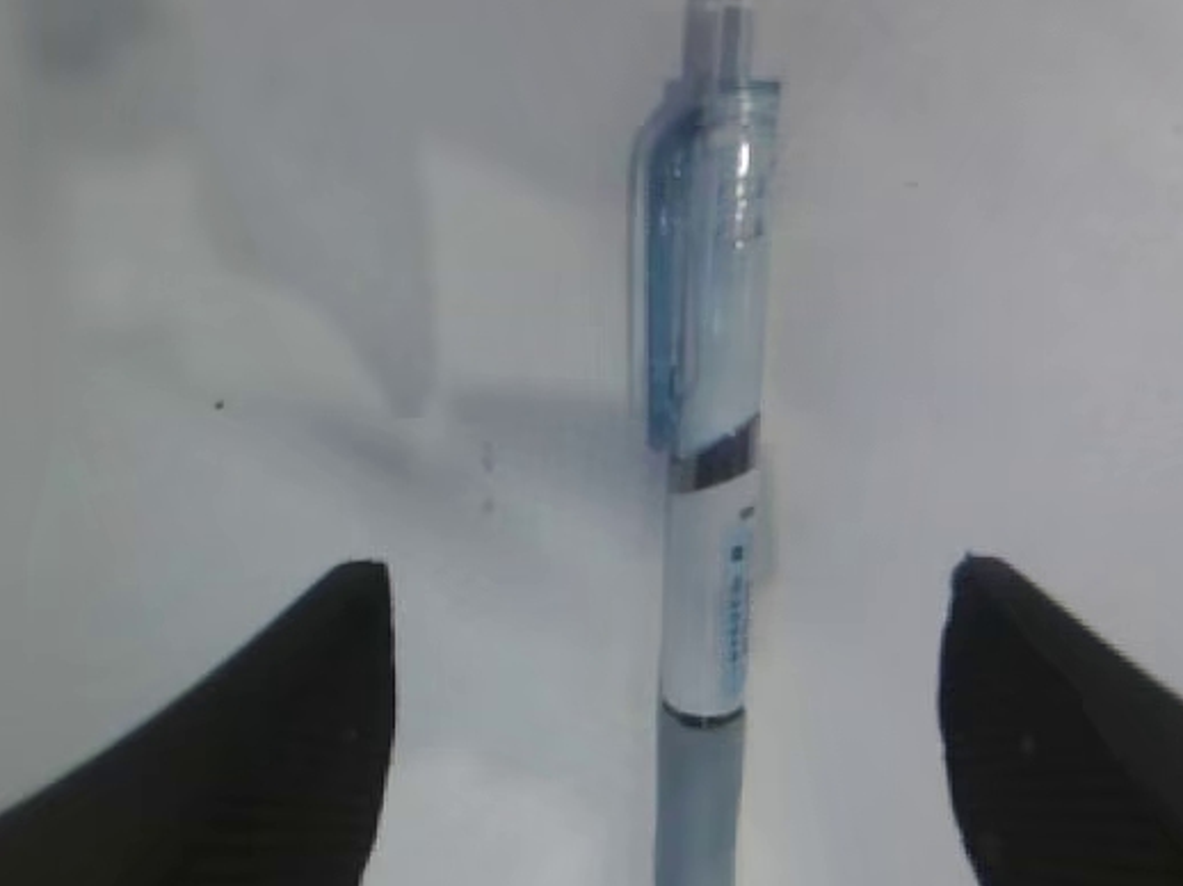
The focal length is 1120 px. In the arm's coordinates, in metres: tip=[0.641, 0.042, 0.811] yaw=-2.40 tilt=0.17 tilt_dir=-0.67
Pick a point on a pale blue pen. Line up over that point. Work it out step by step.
Pale blue pen: at (711, 453)
Spot straight below the gripper: (669, 549)
Offset right in the image ~ 0.006 m
Offset up in the image ~ 0.014 m
Image right, in the arm's axes = (cos(yaw), sin(yaw)) = (cos(-2.40), sin(-2.40)) = (-0.737, -0.675)
Image up, in the arm's axes = (-sin(yaw), cos(yaw)) = (0.675, -0.737)
Move = offset right * image right + offset up * image up = 0.006 * (-0.737, -0.675) + 0.014 * (0.675, -0.737) = (0.005, -0.014) m
New position = tip + move = (0.641, 0.042) + (0.005, -0.014) = (0.646, 0.028) m
Length of the move = sqrt(0.005**2 + (-0.014)**2) = 0.015 m
Lined up before the move (within 0.02 m)? 0.015 < 0.02, so yes
